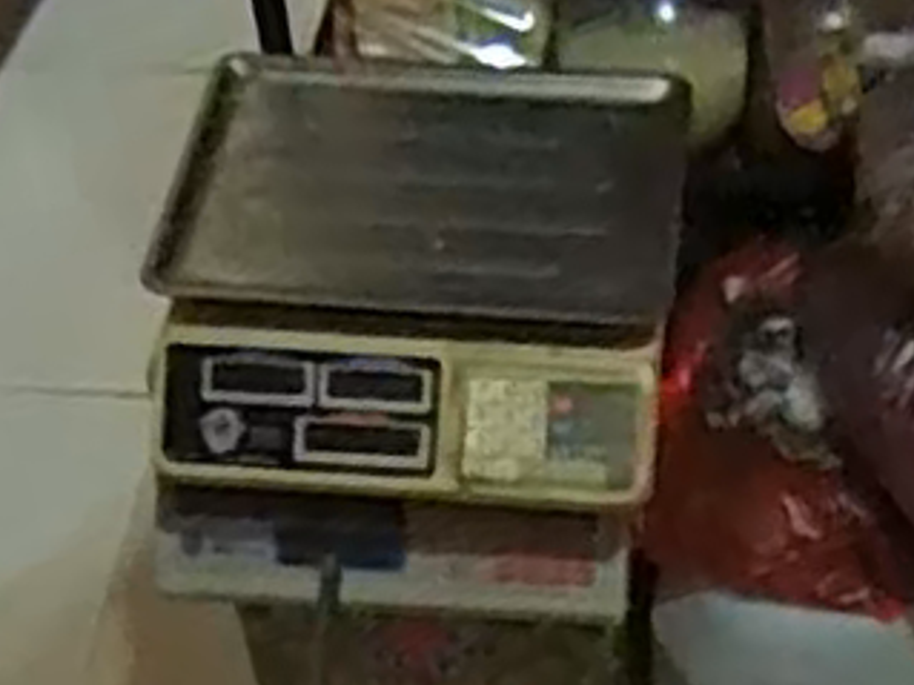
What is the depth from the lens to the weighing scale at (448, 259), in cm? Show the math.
Edges: (142, 284), (676, 284)
Real size parallel to the image plane ~ 35.8 cm
Apparent size = 676 - 142 = 534 px
Focal length ~ 1770 px
Depth = focal length * real size / apparent size = 1770 * 35.8 / 534 = 118.7 cm
